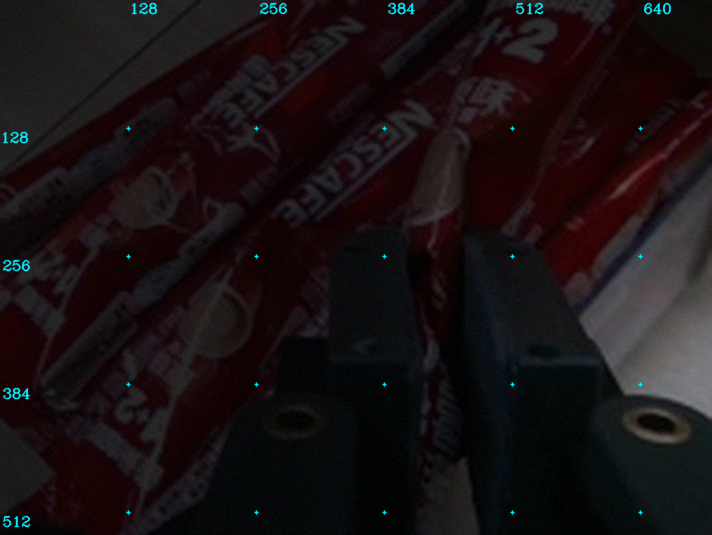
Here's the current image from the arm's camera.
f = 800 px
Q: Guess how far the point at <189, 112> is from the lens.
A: Depth: 18.3cm.
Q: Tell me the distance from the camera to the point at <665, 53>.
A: Somewhere near 16.1cm.
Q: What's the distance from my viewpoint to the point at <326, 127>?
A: That's 17.4cm.
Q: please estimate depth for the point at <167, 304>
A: 16.6cm or so.
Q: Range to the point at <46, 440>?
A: Close to 15.7cm.
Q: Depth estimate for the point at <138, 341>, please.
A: The camera is 16.5cm from the point at <138, 341>.
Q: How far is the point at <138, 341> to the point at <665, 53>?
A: It comes to 12.2cm.
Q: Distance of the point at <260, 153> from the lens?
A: I'd say 17.1cm.
